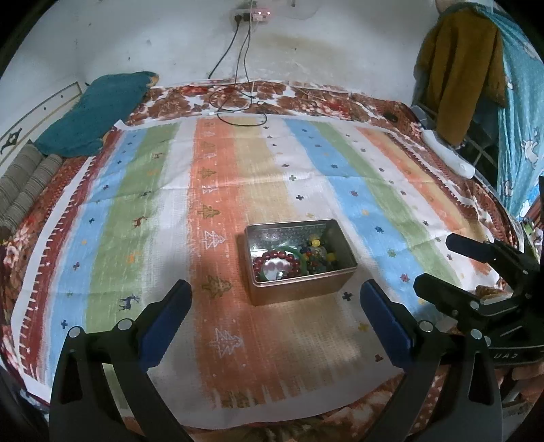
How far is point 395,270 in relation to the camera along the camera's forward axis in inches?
13.32

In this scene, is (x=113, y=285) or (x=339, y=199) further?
(x=339, y=199)

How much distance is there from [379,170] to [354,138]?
8.39 inches

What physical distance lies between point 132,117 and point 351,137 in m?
0.90

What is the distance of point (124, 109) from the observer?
0.60 m

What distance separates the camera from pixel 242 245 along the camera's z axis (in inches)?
13.28

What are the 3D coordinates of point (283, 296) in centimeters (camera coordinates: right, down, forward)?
(1.0, 9.6, 26.7)

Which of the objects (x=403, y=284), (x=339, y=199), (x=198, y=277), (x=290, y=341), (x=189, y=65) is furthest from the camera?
(x=189, y=65)

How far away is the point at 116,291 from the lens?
0.778ft

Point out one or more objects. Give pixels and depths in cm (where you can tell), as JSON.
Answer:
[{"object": "red bead bracelet", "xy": [277, 264]}, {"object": "metal tin", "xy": [301, 262], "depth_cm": 32.2}, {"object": "striped cloth", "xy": [238, 190], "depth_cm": 42.8}]

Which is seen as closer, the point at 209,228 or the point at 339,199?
the point at 209,228

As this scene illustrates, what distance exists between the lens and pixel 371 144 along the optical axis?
28.32 inches

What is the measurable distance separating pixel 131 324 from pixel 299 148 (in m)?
0.60

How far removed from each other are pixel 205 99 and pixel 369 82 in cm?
96.6

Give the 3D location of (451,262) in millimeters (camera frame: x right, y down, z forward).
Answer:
(427, 93, 369)

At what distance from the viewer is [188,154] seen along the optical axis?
1.619 ft

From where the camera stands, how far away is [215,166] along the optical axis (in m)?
0.47

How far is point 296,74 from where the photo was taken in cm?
91.5
